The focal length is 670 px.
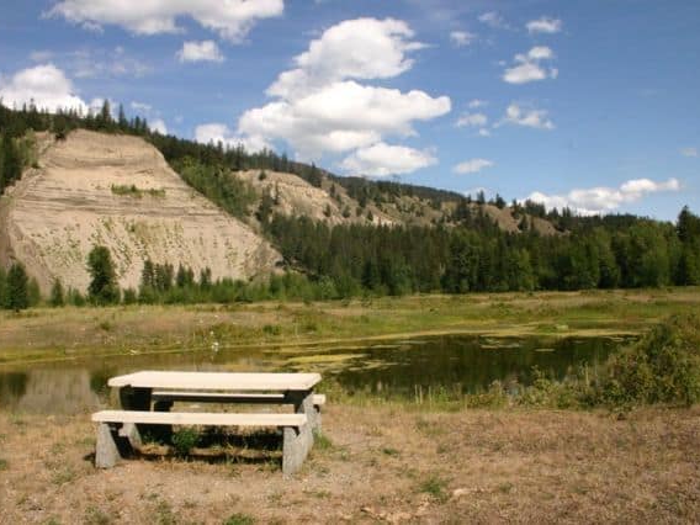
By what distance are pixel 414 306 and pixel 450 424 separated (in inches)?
2432

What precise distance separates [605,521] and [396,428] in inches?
221

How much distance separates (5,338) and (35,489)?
1484 inches

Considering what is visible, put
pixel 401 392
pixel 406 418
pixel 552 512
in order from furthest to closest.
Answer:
pixel 401 392
pixel 406 418
pixel 552 512

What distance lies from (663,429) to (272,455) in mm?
5859

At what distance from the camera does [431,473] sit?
8.54 meters

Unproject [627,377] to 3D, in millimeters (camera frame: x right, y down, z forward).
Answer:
(5776, 2398, 14005)

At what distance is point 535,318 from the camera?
5536 centimetres

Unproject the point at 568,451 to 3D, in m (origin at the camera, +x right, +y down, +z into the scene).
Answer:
(3.01, 2.61, 9.27)

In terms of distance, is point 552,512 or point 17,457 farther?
point 17,457

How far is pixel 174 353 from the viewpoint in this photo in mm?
38434

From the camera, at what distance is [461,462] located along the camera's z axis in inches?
358

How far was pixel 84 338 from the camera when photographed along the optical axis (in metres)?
42.1

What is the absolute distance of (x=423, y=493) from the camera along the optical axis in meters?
7.71

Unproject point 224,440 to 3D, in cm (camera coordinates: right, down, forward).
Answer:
(-200, 284, 1067)

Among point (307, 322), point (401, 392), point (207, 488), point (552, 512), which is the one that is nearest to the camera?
point (552, 512)

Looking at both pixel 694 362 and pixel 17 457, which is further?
pixel 694 362

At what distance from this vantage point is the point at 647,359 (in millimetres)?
15205

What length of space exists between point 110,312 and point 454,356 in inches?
1370

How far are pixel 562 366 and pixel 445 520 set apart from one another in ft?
71.3

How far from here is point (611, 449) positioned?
9.19 m

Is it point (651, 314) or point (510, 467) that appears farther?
point (651, 314)

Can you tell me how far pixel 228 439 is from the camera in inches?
423
